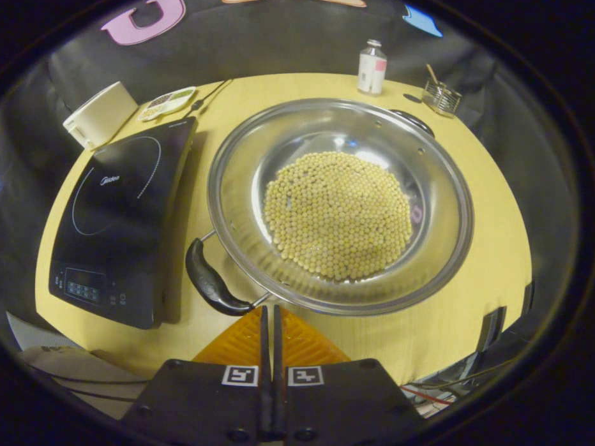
### i need the depth for the spot at (119, 214)
Use millimetres. Answer in a sentence.
The distance between the lens and the spot at (119, 214) is 180 millimetres.

### Give me the depth of the induction cooktop near (120, 215). Use millimetres. Answer in a sentence.
The range from the camera to the induction cooktop near (120, 215) is 180 millimetres.

### Let me know the depth of the pot near (340, 206). Use millimetres. Answer in a sentence.
The pot near (340, 206) appears at a camera distance of 235 millimetres.

### The spot at (242, 91) and the spot at (302, 282): which one is nearer to the camera? Answer in a sentence.
The nearer to the camera, of the spot at (242, 91) and the spot at (302, 282), is the spot at (302, 282).

### Which is the far one, the spot at (316, 309) or the spot at (431, 147)? Answer in a sentence.
Given the spot at (316, 309) and the spot at (431, 147), the farther one from the lens is the spot at (431, 147).

### What's the z-distance of the spot at (174, 353) from the camera, in millimetres? Answer in a sentence.
The distance from the camera to the spot at (174, 353) comes out to 163 millimetres.

### What depth does the camera see the spot at (322, 76) at, in millimetres? Answer in a sentence.
The picture puts the spot at (322, 76) at a depth of 433 millimetres.

